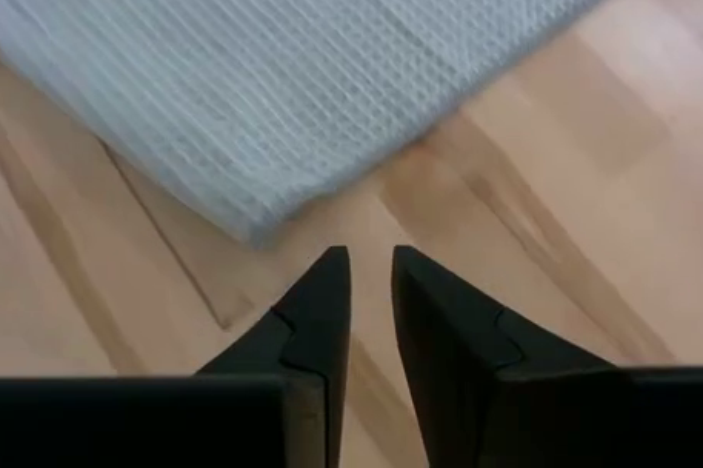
gap fingertips the fabric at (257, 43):
168 mm.
